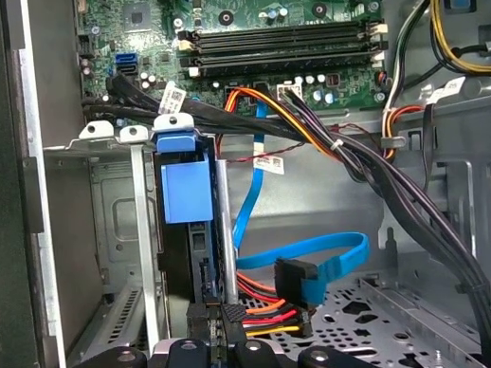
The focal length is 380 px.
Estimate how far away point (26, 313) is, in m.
0.153
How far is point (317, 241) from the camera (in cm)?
20.8
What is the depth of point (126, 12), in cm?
30.1
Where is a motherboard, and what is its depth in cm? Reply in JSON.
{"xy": [212, 20], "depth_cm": 30.1}
